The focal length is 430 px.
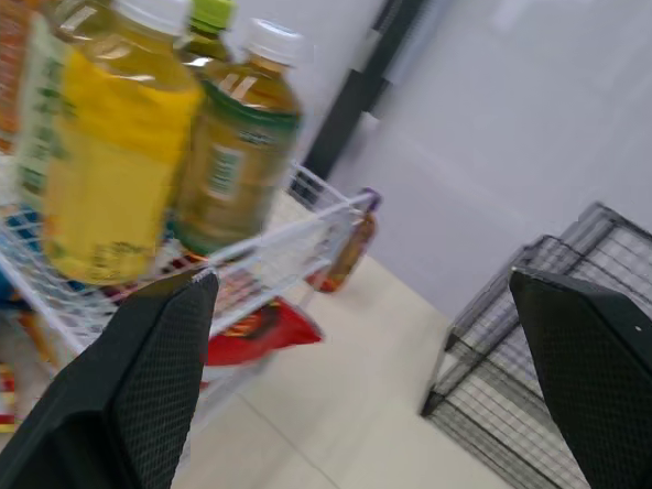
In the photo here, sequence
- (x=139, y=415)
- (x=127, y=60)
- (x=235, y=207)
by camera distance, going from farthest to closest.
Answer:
(x=235, y=207)
(x=127, y=60)
(x=139, y=415)

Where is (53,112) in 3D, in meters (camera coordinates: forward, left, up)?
(0.225, 0.143, 0.069)

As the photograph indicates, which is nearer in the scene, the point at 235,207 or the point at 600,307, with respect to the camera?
the point at 600,307

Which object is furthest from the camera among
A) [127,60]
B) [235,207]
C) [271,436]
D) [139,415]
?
[271,436]

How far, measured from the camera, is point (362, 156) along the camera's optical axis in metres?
0.84

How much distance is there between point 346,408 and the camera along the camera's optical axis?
46.3cm

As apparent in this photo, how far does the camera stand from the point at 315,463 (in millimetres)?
396

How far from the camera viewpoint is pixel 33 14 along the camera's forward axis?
23.5 centimetres

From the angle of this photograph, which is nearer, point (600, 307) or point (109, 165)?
point (600, 307)

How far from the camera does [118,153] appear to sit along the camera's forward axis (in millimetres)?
195

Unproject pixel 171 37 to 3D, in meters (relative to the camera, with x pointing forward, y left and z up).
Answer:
(0.193, 0.070, 0.093)

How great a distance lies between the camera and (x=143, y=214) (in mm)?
222

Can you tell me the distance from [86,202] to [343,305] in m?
0.43

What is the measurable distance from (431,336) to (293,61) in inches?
19.29

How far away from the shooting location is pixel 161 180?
216 mm

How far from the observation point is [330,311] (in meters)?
0.58

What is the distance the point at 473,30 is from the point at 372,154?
280mm

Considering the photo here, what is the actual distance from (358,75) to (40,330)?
0.67 meters

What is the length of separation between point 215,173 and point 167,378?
19.0cm

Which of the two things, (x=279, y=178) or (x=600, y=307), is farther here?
(x=279, y=178)

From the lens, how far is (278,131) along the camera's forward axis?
0.791 feet

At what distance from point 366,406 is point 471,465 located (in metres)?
0.14

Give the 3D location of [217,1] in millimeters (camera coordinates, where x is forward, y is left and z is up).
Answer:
(261, 66, 149)
